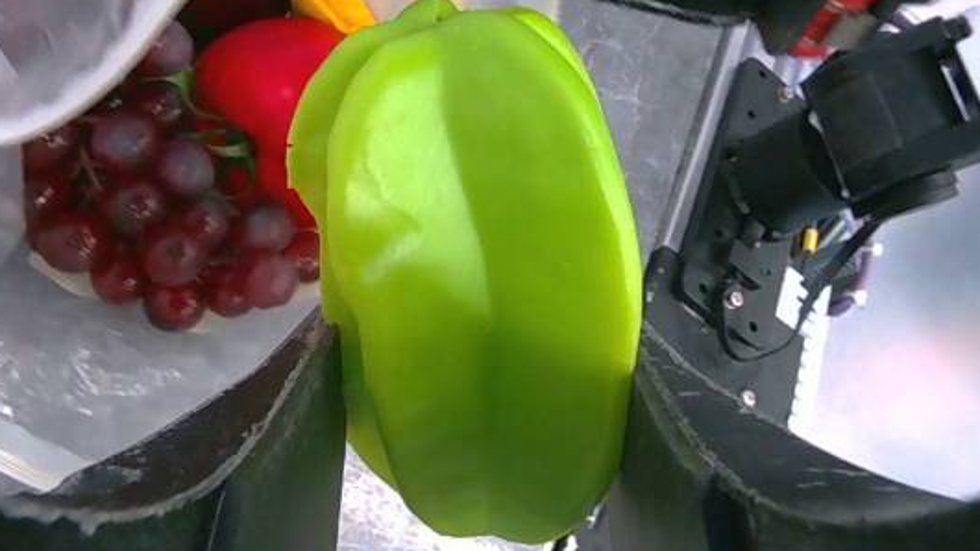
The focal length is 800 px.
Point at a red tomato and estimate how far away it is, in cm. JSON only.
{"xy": [256, 65], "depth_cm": 28.2}
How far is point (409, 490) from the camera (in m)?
0.123
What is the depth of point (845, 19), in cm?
13.8
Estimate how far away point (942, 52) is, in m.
0.369
